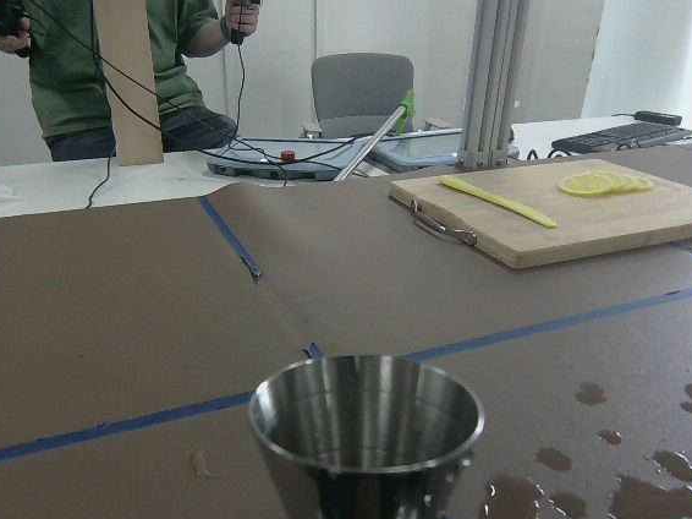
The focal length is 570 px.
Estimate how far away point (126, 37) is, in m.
1.11
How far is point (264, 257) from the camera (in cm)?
51.9
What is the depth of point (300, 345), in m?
0.39
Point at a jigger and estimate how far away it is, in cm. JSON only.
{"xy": [364, 437], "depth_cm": 18.1}
